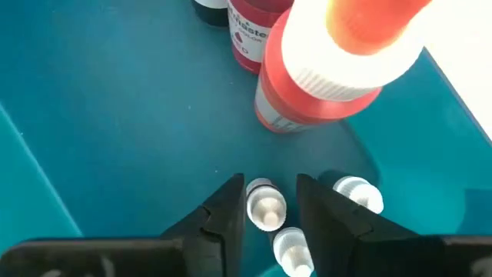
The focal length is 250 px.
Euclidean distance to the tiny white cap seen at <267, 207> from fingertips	0.011 m.
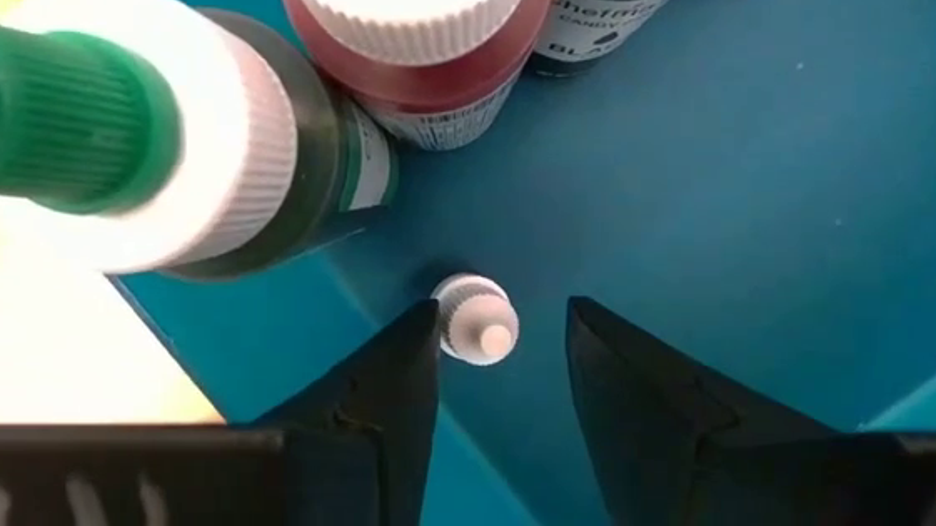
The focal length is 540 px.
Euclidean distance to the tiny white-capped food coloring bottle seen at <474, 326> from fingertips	0.009 m.
